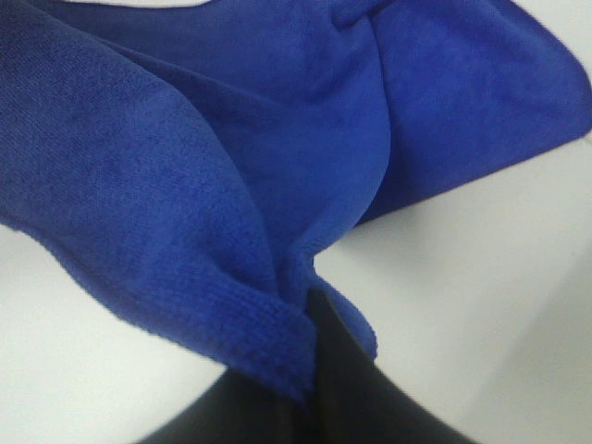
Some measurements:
[request] What is the distance between the camera and point (494, 339)? Roughly is fine. Don't use digits.
[reply] fourteen inches
[request] Distance of point (377, 300) from the lens? Roughly is fine. Don't use digits.
[reply] fifteen inches
[request] Which is nearest the camera out of point (587, 279) and point (9, 339)?
[reply] point (587, 279)
[request] Does point (372, 218) fall at a range of less than 20 inches from the camera? Return a boolean.
[reply] true
[request] Where along the depth axis is point (550, 300), counting from the camera? Roughly is fine. Don't use digits.
[reply] fourteen inches
[request] If you measured straight from point (418, 44) to point (494, 339) with a ruler, what would you get? Roughly is fine. Don't use digits.
[reply] nine inches
[request] distance from camera to point (418, 44)? Roughly is fine. Don't use digits.
[reply] fifteen inches
